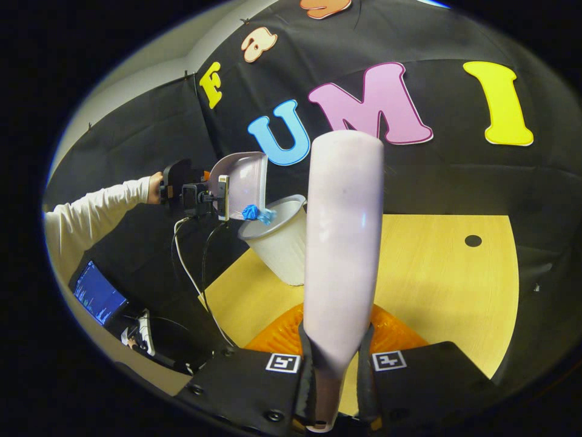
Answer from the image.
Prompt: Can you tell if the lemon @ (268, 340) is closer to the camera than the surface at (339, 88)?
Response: I can't answer that: there isn't a lemon in the photo.

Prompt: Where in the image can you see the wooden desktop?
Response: (444, 284)

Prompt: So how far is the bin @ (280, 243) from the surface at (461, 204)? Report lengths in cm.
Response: Roughly 55.7 cm.

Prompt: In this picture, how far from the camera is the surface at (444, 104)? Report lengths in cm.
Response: Roughly 29.4 cm.

